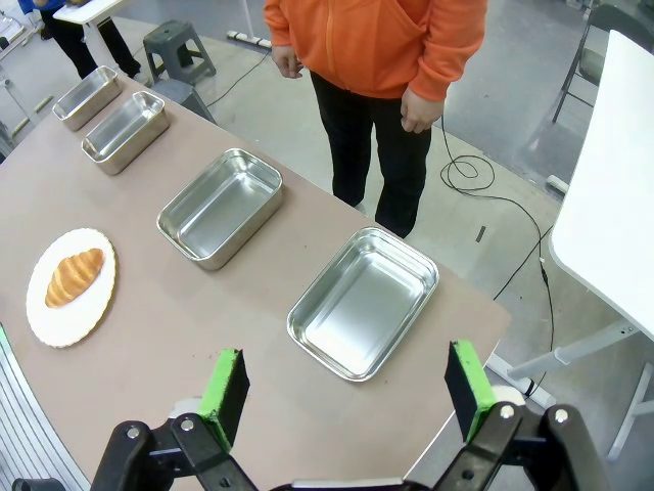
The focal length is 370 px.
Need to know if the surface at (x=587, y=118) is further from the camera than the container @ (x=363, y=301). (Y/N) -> Y
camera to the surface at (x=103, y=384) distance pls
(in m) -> The range from the camera to the surface at (x=103, y=384) is 0.467 m.
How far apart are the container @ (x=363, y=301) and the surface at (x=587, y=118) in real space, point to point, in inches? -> Measured in 3D, the distance from the container @ (x=363, y=301) to the surface at (x=587, y=118) is 88.7 in.
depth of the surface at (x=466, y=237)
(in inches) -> Measured from the camera, the surface at (x=466, y=237) is 60.1 in away.
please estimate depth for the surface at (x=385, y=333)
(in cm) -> Along the camera's viewing axis, the surface at (x=385, y=333) is 48.1 cm out.
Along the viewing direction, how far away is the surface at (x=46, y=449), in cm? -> Seen from the camera, the surface at (x=46, y=449) lies at a depth of 53.7 cm.
